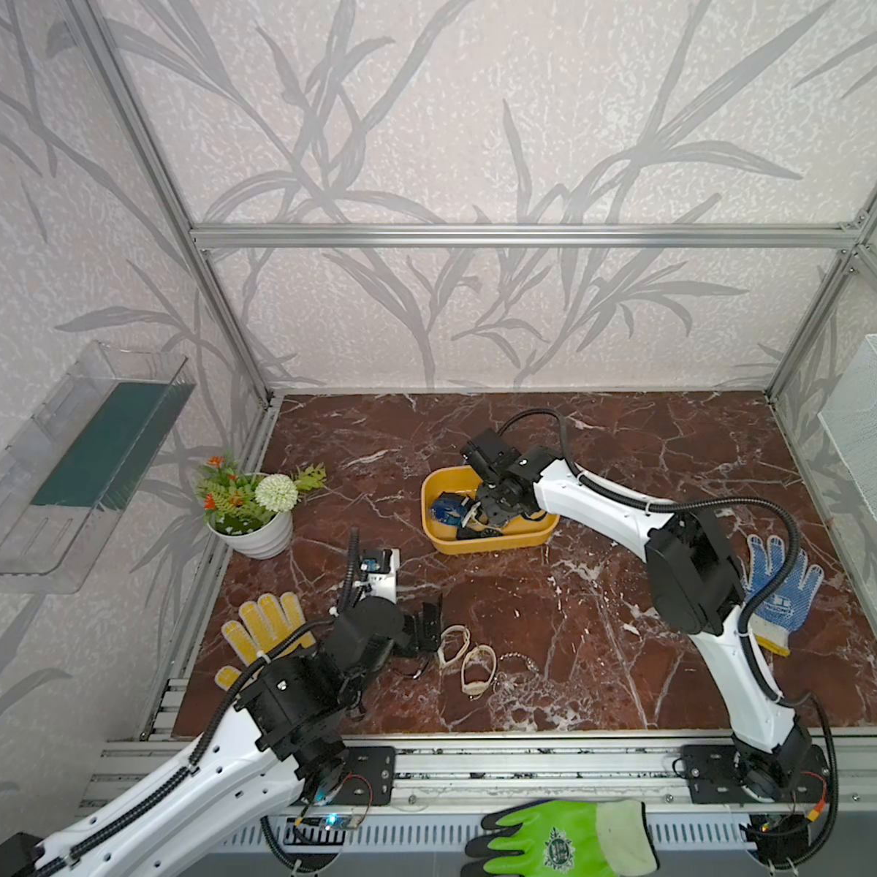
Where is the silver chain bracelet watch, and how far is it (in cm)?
(531, 664), 84.4 cm
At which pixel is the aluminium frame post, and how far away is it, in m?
(101, 40), 0.731 m
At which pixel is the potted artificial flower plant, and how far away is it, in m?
(253, 517), 0.901 m
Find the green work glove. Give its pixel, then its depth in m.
(541, 837), 0.690 m
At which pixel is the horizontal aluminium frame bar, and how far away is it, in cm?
(796, 235), 95.6 cm
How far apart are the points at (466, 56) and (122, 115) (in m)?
0.511
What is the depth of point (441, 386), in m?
1.270
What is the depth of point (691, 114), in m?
0.836
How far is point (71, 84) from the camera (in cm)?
72.2
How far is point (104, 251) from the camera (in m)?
0.785
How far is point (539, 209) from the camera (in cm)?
95.3
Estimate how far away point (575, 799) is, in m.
0.742
